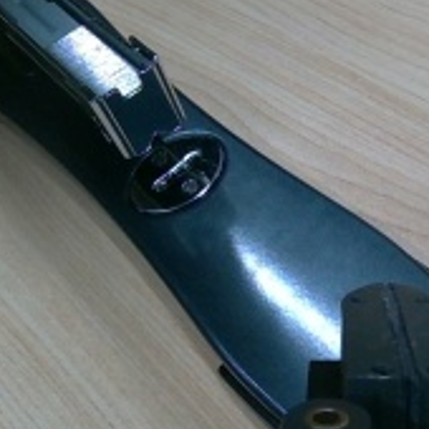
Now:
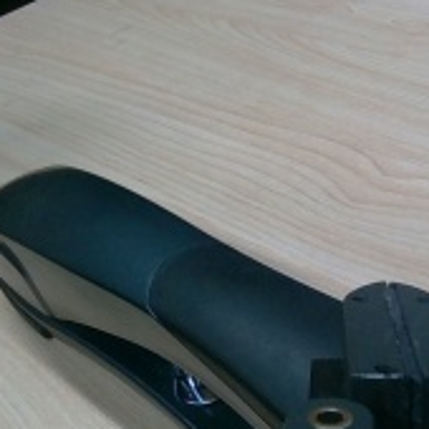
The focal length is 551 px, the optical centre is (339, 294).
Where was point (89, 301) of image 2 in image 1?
moved
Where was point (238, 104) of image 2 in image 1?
out of view
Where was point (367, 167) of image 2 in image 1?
out of view
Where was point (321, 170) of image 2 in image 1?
out of view
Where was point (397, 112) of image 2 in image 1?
out of view
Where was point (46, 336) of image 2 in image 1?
out of view
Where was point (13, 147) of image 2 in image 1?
out of view
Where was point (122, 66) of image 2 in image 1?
out of view
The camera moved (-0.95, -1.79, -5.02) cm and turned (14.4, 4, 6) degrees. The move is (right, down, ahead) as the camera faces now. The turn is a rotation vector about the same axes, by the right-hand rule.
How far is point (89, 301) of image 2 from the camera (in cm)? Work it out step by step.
Match in image 1: it moved, so can't triangulate
Estimated depth ≈ 18.8 cm
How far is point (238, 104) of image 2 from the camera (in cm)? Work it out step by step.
Match in image 1: out of view, so can't triangulate
Estimated depth ≈ 34.8 cm
